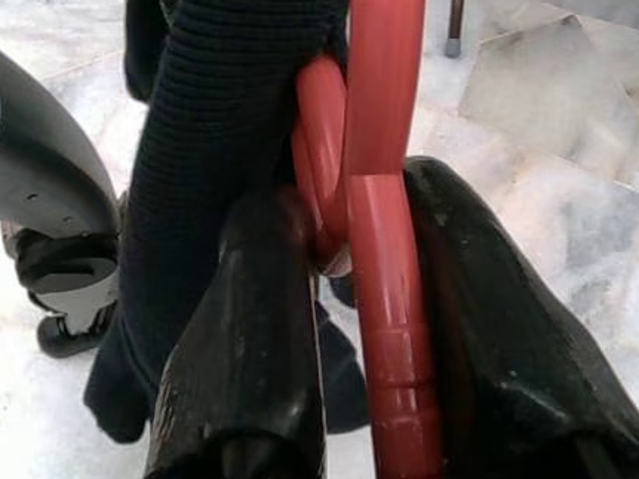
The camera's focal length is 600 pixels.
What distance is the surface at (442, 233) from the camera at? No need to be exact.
About 69 mm.
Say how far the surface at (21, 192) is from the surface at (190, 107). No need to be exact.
About 259 mm.
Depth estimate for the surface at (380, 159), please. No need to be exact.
About 70 mm.
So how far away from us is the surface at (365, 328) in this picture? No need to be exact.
About 67 mm.
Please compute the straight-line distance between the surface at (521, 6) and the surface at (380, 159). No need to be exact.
About 1183 mm.
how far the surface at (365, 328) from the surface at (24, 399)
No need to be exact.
About 790 mm.
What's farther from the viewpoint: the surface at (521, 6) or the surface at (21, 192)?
The surface at (521, 6).
